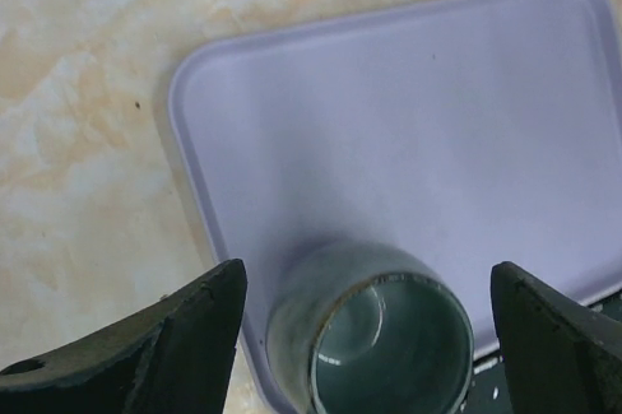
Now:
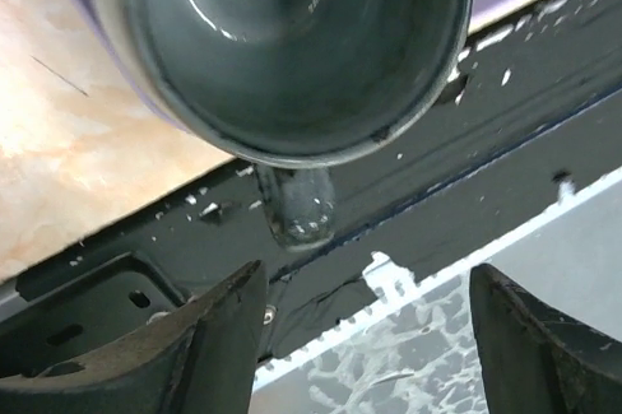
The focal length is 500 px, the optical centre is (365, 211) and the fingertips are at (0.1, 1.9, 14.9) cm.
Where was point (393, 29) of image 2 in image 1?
[423, 364]
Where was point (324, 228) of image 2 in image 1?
out of view
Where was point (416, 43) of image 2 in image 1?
[444, 378]
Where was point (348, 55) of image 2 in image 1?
[394, 377]
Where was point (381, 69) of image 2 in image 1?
[417, 389]
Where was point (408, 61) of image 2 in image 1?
[436, 386]
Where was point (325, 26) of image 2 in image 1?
[380, 356]
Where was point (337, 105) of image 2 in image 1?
[387, 409]
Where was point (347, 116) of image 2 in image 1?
out of view
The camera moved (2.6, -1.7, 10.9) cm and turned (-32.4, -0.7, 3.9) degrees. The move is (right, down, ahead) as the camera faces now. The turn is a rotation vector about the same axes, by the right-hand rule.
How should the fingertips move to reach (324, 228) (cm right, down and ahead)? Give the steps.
In image 1: out of view, so can't triangulate
Depth ≈ 15.2 cm
Right of the camera = (x - centre x) × depth / focal length = (324 - 365) × 15.2 / 500 = -1.2 cm
Down from the camera = (y - centre y) × depth / focal length = (228 - 211) × 15.2 / 500 = 0.5 cm
From the fingertips = (right, down, depth) - fingertips = (-1.2, 0.5, 15.2) - (0.1, 1.9, 14.9) = (-1.3, -1.4, 0.3) cm
Would closing now pinch that exact spot? maybe
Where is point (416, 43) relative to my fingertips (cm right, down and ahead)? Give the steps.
In image 1: (444, 378)
Lens distortion: small, but the point shifts too little to triangulate reliably
Depth ≈ 13.4 cm
Right of the camera = (x - centre x) × depth / focal length = (416 - 365) × 13.4 / 500 = 1.4 cm
Down from the camera = (y - centre y) × depth / focal length = (43 - 211) × 13.4 / 500 = -4.5 cm
From the fingertips = (right, down, depth) - fingertips = (1.4, -4.5, 13.4) - (0.1, 1.9, 14.9) = (1.3, -6.4, -1.5) cm
Would closing now pinch that exact spot? no
